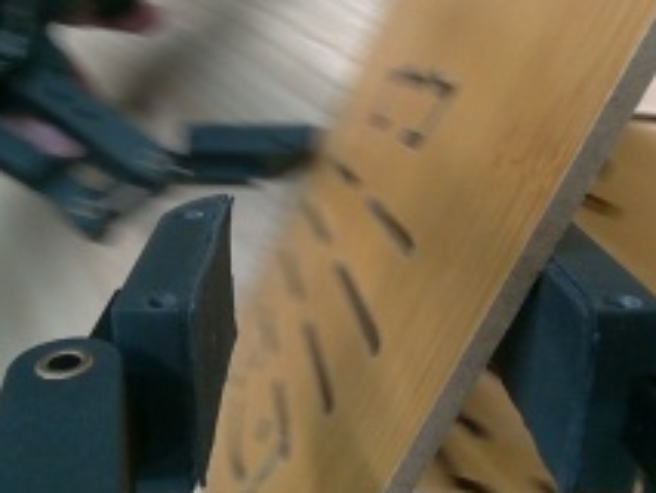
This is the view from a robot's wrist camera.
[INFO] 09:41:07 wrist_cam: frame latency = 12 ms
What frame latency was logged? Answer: The logged frame latency was 12 ms.
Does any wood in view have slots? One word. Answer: Yes
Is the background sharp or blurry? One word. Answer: Blurry
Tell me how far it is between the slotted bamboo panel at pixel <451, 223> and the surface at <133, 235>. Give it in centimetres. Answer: About 19.3 centimeters.
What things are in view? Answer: A slotted wooden panel, dark gripper jaws, another dark robotic device and more slotted wood are in view.
